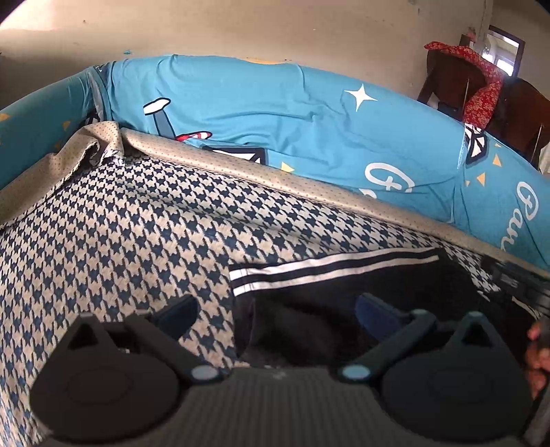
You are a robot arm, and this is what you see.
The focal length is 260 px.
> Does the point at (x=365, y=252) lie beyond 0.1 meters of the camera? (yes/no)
Yes.
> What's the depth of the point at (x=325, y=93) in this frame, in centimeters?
32.9 centimeters.
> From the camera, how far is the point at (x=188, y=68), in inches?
13.6 inches.
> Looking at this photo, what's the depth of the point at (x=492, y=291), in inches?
11.1 inches.
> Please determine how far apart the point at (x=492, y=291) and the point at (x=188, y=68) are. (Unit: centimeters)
60.5 centimeters.
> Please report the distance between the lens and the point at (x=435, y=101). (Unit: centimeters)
111.5 centimeters.
